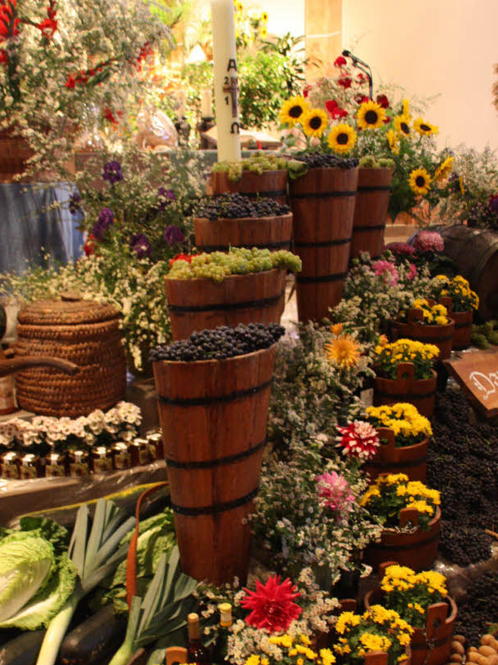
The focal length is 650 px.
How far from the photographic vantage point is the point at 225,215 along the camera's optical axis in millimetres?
2178

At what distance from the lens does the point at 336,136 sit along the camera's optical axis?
3.02m

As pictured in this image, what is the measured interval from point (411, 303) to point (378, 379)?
0.49m

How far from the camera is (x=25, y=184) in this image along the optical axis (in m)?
3.02

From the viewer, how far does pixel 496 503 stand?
2635mm

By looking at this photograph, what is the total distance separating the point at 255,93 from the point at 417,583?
5258 millimetres

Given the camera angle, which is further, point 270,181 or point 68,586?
point 270,181

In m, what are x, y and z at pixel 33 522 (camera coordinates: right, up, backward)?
(-0.67, -0.59, -2.03)

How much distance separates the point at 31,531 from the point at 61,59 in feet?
6.76

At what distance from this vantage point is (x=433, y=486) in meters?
2.58

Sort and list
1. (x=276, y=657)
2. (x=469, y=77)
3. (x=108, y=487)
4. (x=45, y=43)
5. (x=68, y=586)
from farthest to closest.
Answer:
(x=469, y=77) → (x=45, y=43) → (x=108, y=487) → (x=68, y=586) → (x=276, y=657)

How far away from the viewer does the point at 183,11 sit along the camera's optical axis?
8.02m

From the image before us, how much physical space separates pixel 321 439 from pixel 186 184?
1382 millimetres

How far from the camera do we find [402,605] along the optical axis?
1991 millimetres

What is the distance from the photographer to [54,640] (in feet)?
5.66

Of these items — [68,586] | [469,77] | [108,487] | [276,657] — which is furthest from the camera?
[469,77]

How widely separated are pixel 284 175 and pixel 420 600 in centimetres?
153

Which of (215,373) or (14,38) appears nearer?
(215,373)

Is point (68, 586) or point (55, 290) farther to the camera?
point (55, 290)

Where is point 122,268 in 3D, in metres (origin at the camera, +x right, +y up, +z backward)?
(-0.53, 0.27, -2.71)

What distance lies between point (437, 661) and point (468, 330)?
1.73 m

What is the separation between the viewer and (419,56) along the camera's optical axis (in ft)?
25.5

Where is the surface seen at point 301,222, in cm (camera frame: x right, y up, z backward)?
(21, 45, -264)
